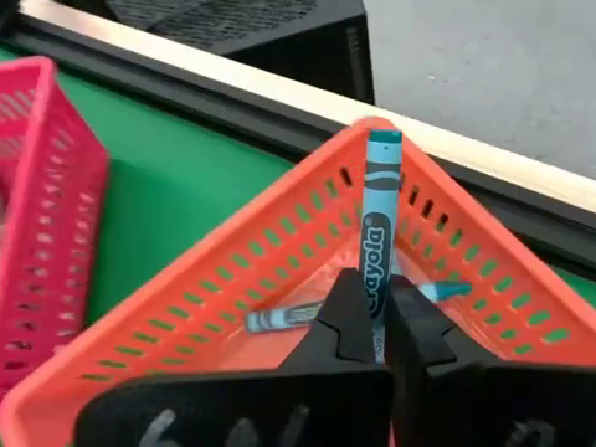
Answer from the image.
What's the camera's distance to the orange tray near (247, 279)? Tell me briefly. 157 mm or so.
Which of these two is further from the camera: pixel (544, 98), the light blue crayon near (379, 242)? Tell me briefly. Pixel (544, 98) is farther.
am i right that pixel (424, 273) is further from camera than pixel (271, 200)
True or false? true
